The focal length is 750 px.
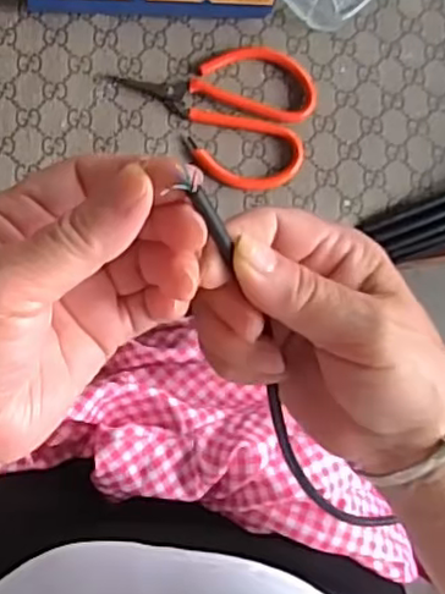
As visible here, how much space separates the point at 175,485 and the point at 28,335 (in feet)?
0.748

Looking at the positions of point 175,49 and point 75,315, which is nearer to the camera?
point 75,315

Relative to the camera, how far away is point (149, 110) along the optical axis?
1.318ft

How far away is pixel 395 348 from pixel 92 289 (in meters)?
0.104

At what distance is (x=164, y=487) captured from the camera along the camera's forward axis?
0.425 meters

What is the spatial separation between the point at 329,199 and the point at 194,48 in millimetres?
114

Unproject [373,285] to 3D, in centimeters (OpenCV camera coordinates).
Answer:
(5.2, -0.5, 27.3)

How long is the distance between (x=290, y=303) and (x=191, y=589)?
0.168 meters

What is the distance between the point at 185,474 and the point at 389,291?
19.9cm

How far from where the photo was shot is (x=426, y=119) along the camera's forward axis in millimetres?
436

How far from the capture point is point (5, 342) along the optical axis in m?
0.215

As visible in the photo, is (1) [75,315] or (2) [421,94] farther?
(2) [421,94]

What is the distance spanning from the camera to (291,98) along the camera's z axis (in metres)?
0.420

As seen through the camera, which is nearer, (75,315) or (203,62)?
(75,315)

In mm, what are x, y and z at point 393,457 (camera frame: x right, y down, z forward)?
(60, 56, 285)

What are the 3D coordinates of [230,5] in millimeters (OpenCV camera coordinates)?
(5, -157, 392)

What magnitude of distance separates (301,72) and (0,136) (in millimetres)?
171

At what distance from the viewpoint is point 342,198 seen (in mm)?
426

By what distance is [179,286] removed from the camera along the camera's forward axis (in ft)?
0.756

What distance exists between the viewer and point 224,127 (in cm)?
41.2

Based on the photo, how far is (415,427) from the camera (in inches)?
10.75
